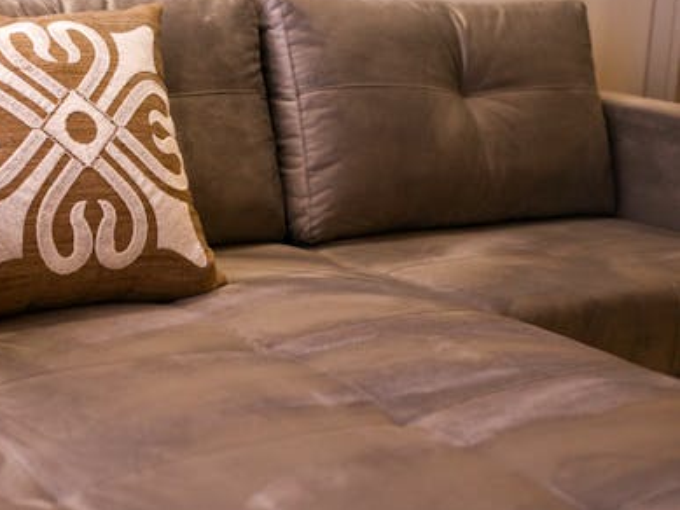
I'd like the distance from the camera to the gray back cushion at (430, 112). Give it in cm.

339

